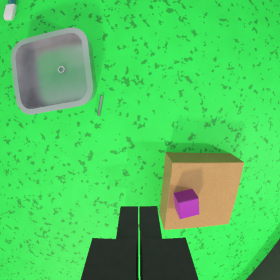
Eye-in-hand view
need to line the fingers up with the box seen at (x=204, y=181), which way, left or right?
Right.
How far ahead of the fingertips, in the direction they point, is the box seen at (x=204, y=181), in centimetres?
15.0 centimetres.
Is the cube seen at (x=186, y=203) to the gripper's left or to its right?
Right.
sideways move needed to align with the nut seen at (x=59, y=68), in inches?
4.5 inches to the left.
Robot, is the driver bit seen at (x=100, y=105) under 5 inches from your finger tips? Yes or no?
No.
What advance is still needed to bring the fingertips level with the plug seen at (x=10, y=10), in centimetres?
15.6 centimetres.
